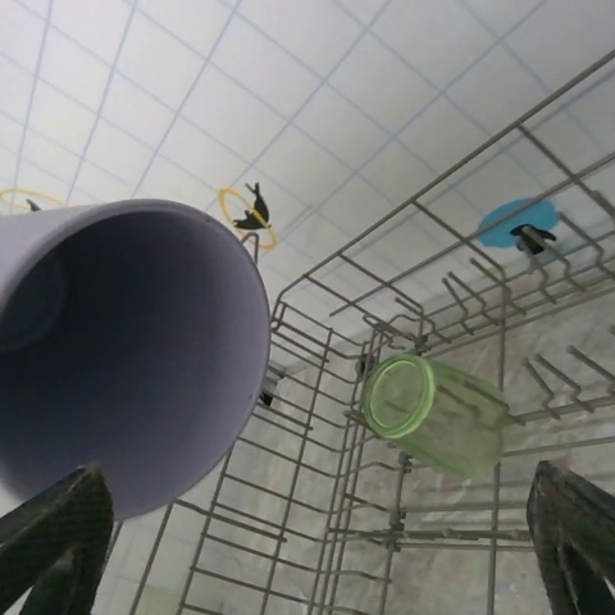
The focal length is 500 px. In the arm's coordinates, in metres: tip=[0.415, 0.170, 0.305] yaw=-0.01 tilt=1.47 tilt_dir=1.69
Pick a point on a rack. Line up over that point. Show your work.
Rack: at (592, 329)
Spot straight below the gripper: right of the image
Gap right in the image ≈ -0.004 m
Gap up in the image ≈ 0.272 m
Image right, in the arm's axes = (cos(yaw), sin(yaw)) = (cos(-0.01), sin(-0.01)) = (1.000, -0.010)
Image up, in the arm's axes = (-sin(yaw), cos(yaw)) = (0.010, 1.000)
Move = gap right × image right + gap up × image up = -0.004 × (1.000, -0.010) + 0.272 × (0.010, 1.000) = (-0.001, 0.272) m
Goal = tip + move = (0.415, 0.170) + (-0.001, 0.272) = (0.414, 0.442) m
Length of the move = √((-0.001)² + 0.272²) = 0.272 m
Lined up before moving (within 0.02 m)? 0.272 ≥ 0.02, so no
